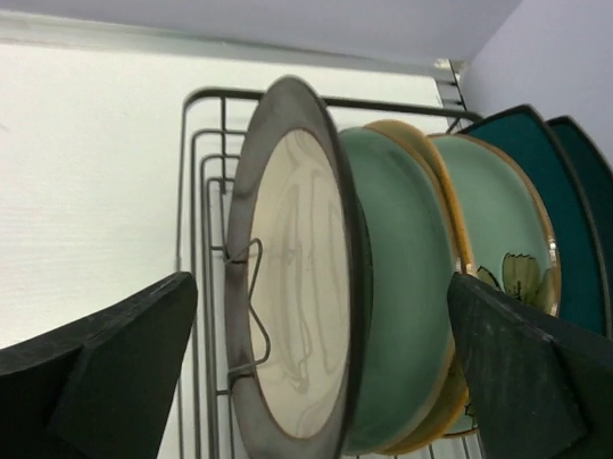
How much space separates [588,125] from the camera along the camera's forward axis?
0.41m

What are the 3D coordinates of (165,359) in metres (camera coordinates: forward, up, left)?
(0.122, -0.035, 0.038)

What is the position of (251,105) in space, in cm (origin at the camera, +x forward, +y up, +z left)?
(44.4, 12.4, 5.4)

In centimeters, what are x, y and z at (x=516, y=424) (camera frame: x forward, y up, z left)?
(9.4, -4.1, -4.5)

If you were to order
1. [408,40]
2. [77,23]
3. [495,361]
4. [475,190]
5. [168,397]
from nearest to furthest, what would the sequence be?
[495,361] < [168,397] < [475,190] < [77,23] < [408,40]

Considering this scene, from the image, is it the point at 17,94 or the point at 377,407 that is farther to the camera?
the point at 17,94

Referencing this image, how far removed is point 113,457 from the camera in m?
0.09

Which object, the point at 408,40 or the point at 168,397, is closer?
the point at 168,397

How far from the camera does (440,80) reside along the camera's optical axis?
552 millimetres

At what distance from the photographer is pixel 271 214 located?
0.28 metres

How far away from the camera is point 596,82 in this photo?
0.40 meters

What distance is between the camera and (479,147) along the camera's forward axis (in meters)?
0.26

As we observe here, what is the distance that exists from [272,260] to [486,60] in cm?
42.8

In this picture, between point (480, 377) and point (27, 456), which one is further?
point (480, 377)

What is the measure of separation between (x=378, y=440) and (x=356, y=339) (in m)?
0.09

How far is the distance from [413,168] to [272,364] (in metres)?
0.14

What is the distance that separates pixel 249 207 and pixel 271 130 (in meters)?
0.07

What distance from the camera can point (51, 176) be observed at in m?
0.37

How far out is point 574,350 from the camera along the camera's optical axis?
78mm

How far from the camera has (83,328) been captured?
9.6 centimetres

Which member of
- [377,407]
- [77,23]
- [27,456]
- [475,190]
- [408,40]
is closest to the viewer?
[27,456]

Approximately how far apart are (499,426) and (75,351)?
93mm

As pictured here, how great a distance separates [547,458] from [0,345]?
0.35m
